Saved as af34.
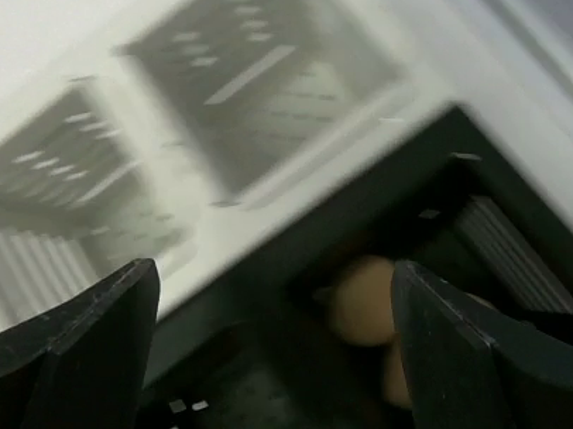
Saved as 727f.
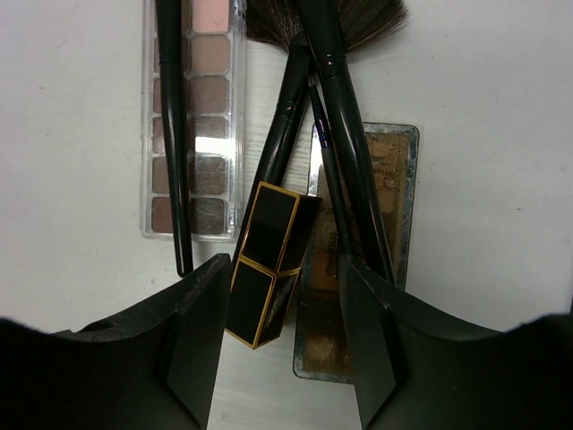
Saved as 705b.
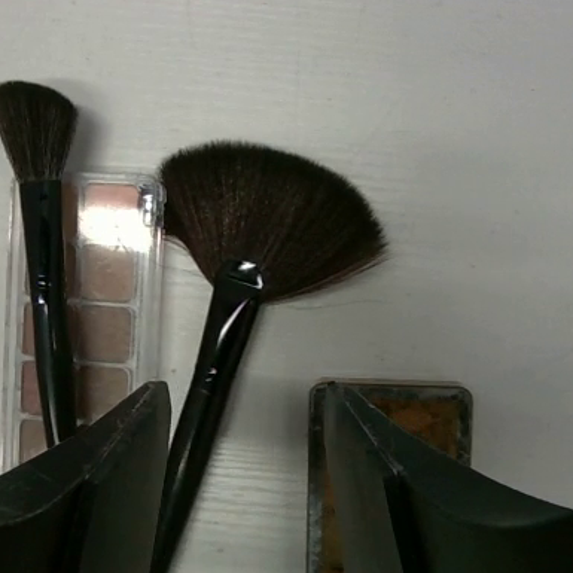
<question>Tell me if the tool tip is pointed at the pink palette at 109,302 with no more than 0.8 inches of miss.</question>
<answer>Nope.</answer>
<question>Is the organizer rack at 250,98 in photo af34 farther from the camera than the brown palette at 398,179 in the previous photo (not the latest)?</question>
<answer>Yep.</answer>
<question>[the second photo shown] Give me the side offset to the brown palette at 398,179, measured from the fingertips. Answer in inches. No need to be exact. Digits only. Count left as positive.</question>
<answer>-2</answer>
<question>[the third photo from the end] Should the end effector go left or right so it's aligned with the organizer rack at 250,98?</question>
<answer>left</answer>
